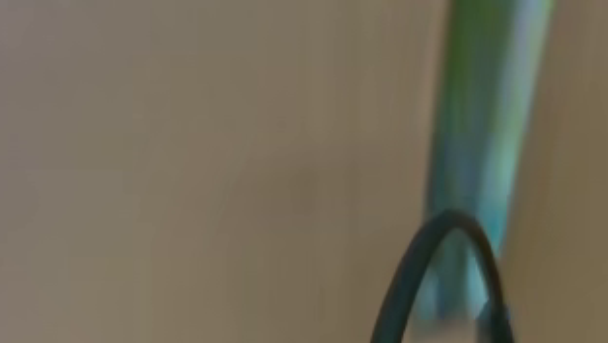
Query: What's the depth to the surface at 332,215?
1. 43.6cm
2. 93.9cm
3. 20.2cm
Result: 1
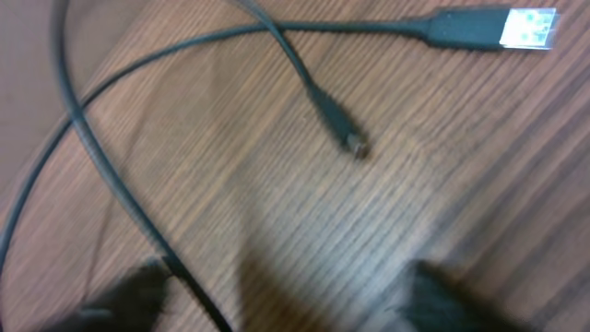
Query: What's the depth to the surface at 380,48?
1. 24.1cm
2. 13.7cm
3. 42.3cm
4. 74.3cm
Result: 2
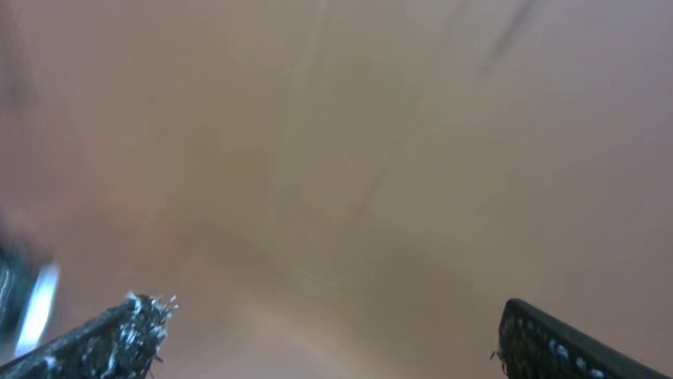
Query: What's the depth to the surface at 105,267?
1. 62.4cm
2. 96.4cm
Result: 1
